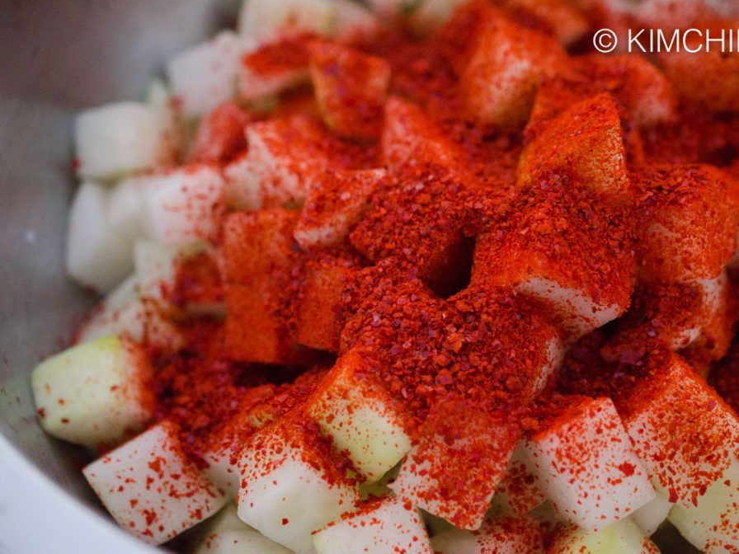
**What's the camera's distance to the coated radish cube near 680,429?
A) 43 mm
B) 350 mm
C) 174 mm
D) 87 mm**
C) 174 mm

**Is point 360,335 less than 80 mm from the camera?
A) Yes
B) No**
B) No

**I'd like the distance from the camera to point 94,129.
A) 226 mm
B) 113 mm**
A) 226 mm

